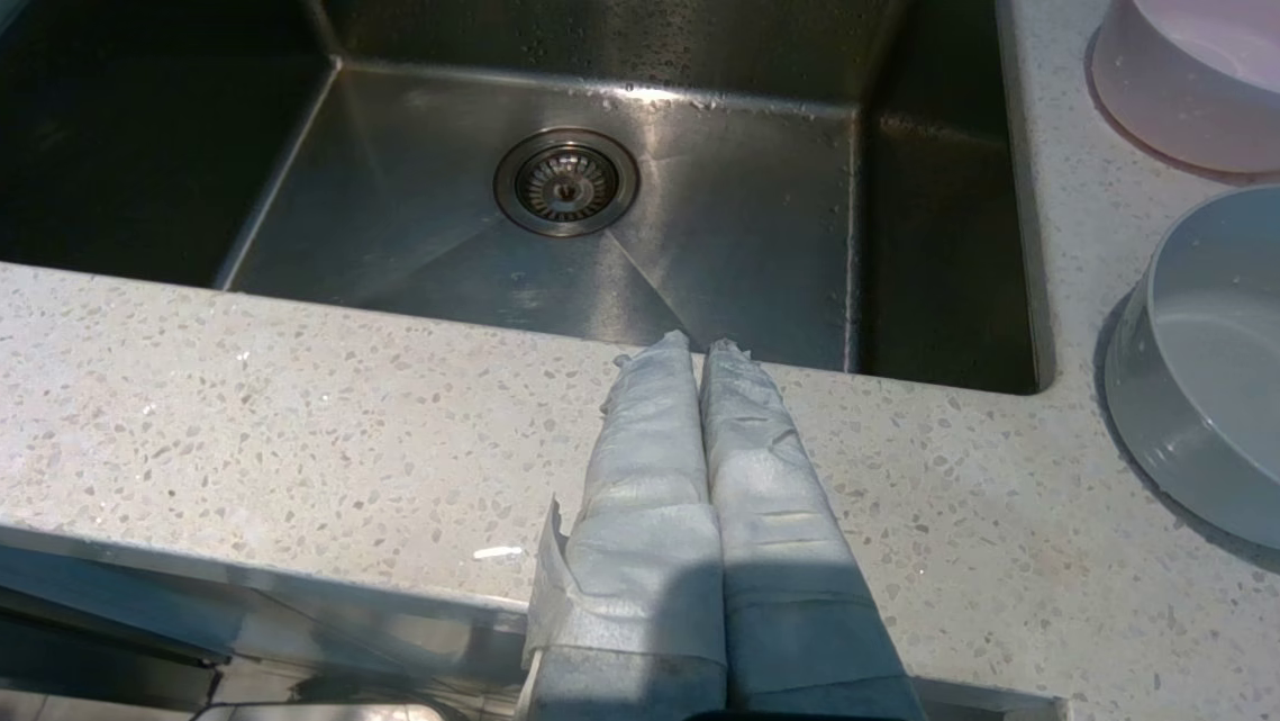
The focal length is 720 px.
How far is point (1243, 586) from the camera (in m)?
0.222
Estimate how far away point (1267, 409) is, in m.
0.249
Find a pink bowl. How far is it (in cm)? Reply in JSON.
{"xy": [1221, 79], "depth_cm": 26.7}
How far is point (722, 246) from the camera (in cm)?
57.1
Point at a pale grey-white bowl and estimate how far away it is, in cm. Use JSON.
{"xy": [1237, 360], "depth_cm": 25.7}
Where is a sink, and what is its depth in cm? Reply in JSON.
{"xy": [574, 259], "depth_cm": 57.0}
